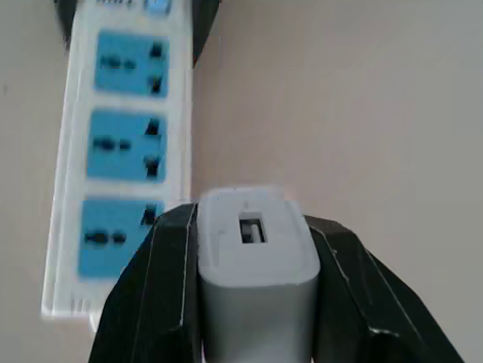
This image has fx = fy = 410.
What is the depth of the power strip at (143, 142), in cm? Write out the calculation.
Real size ~ 5.9 cm
Opposite edges: (61, 133), (191, 148)
Size in pixels = sqrt((191 - 61)**2 + (148 - 133)**2) = 131 px
Depth = focal length * real size / size in pixels = 410 * 5.9 / 131 = 18.5 cm
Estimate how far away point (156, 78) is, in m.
0.200
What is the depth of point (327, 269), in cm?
7.2
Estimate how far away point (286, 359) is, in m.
0.079
